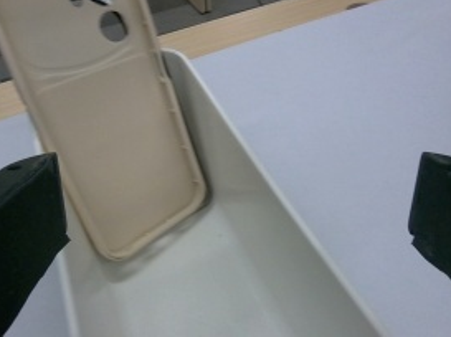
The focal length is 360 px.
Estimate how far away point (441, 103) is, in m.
0.327
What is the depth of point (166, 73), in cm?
22.7
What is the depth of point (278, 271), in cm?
18.6
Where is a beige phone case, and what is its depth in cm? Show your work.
Pixel: (85, 65)
Edges: (33, 122), (164, 70)
Size in the image = sqrt((164 - 33)^2 + (122 - 70)^2) = 141 px
Physical size ≈ 8.3 cm
Distance from the camera = focal length * physical size / size in the image = 360 * 8.3 / 141 = 21.2 cm
